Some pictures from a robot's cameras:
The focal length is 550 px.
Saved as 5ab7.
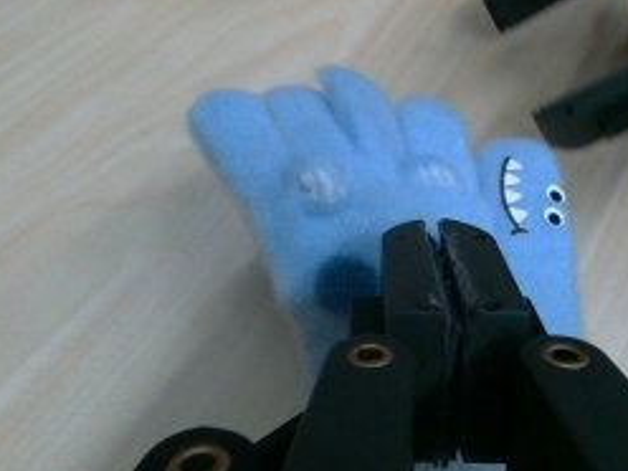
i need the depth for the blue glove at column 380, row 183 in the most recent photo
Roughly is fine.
13 centimetres, roughly.
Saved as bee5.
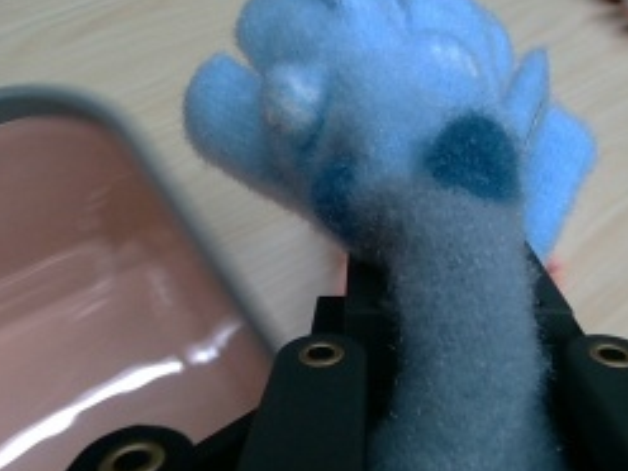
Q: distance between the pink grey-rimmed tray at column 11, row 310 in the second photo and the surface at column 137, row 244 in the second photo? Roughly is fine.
6 centimetres
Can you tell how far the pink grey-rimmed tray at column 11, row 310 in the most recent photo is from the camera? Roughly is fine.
25 centimetres from the camera.
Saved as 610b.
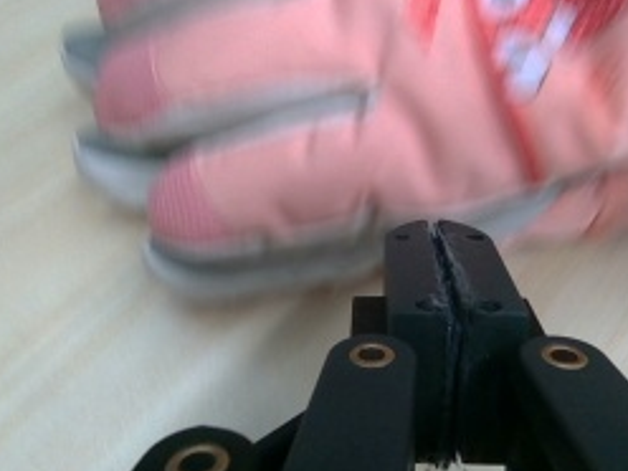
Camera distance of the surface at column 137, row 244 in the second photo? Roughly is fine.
26 centimetres.
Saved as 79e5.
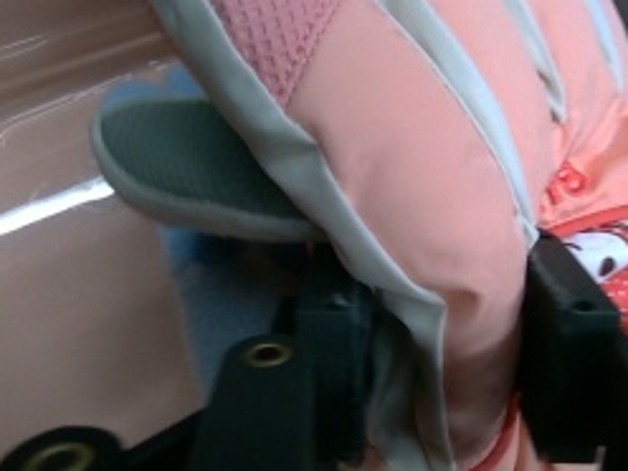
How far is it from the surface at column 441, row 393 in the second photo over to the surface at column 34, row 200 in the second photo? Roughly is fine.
They're about 20 centimetres apart.
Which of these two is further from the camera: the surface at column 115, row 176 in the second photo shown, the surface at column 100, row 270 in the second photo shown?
I think the surface at column 100, row 270 in the second photo shown.
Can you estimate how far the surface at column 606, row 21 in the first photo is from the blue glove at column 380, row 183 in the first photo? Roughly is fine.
~18 centimetres
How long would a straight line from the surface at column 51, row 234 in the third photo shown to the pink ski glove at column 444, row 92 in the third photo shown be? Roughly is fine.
About 13 centimetres apart.
